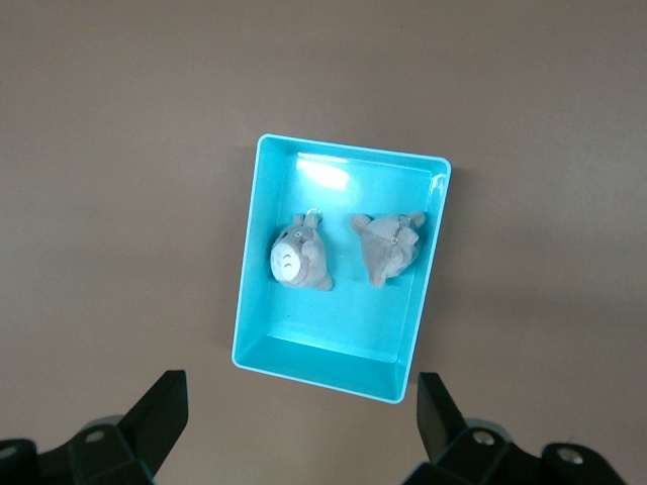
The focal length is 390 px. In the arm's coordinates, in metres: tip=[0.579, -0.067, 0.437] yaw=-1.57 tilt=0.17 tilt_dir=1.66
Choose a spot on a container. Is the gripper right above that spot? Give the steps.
Container: at (247, 265)
Spot straight below the gripper: (366, 263)
Offset right in the image ≈ -0.159 m
Offset up in the image ≈ 0.002 m
Image right, in the arm's axes = (cos(yaw), sin(yaw)) = (cos(-1.57), sin(-1.57)) = (0.001, -1.000)
Image up, in the arm's axes = (-sin(yaw), cos(yaw)) = (1.000, 0.001)
Move = offset right × image right + offset up × image up = -0.159 × (0.001, -1.000) + 0.002 × (1.000, 0.001) = (0.002, 0.159) m
Goal = tip + move = (0.579, -0.067) + (0.002, 0.159) = (0.581, 0.092) m
Distance to move = √(0.002² + 0.159²) = 0.159 m
Lined up (within 0.02 m)? 0.159 ≥ 0.02, so no
